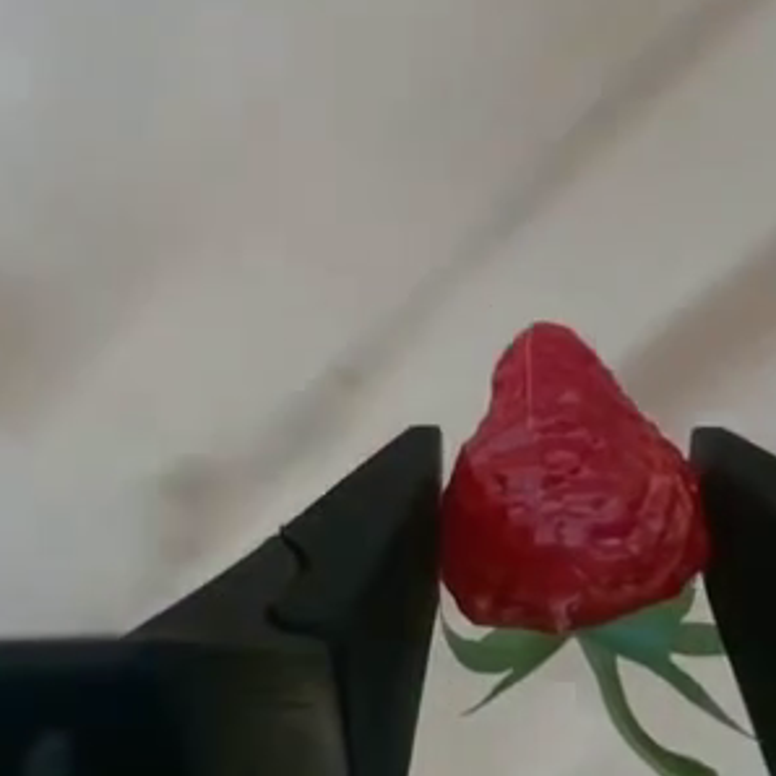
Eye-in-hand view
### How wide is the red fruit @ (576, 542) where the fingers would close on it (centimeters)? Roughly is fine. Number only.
3

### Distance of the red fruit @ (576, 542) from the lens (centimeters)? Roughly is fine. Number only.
9

